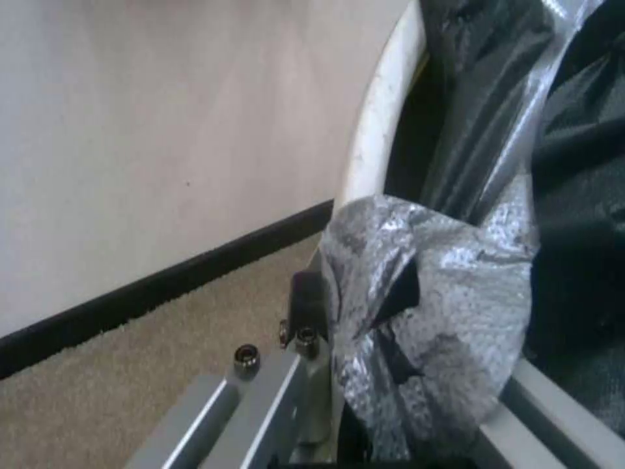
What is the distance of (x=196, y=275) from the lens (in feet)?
1.865

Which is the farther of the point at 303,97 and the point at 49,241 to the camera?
the point at 303,97

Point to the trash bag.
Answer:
[422,313]

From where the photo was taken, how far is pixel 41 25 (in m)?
0.301

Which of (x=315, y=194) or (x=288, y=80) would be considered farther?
(x=315, y=194)

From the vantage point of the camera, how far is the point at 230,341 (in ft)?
1.753

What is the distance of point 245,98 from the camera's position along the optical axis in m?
0.468

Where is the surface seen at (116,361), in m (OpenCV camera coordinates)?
(-0.300, 0.144, 0.484)

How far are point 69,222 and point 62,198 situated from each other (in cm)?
2.8

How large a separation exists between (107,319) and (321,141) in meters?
0.425

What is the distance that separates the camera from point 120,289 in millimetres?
495

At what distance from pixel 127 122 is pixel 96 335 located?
274 millimetres

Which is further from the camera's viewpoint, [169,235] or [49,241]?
[169,235]

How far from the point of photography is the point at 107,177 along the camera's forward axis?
405 millimetres

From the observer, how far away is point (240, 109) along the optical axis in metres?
0.472

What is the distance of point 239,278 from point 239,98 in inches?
10.22

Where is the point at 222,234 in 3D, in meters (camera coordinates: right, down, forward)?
(-0.160, -0.002, 0.570)

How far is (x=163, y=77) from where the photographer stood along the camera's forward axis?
1.272 feet
